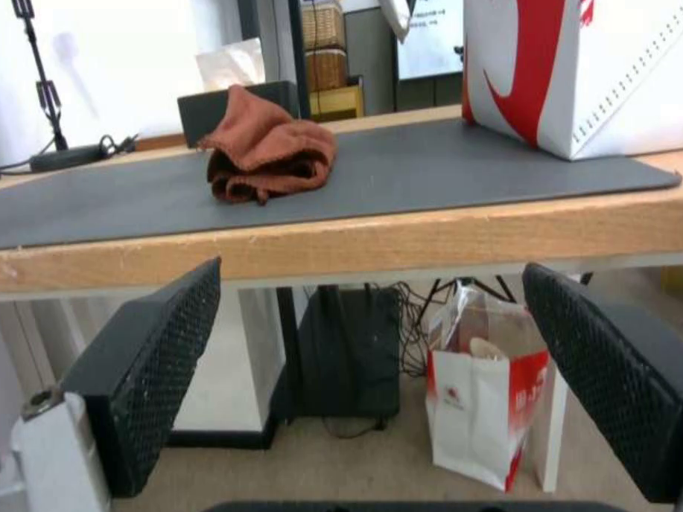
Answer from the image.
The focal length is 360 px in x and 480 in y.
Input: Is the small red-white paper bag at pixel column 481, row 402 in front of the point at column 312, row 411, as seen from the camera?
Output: Yes.
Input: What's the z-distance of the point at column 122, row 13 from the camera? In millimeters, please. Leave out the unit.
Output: 861
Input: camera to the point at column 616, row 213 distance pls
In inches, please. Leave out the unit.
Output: 7.3
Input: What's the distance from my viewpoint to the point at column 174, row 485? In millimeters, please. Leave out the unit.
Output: 1110
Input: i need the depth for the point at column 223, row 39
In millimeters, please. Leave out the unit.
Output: 963
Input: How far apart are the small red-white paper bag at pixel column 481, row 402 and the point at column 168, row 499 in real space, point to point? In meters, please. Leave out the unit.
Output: 0.924
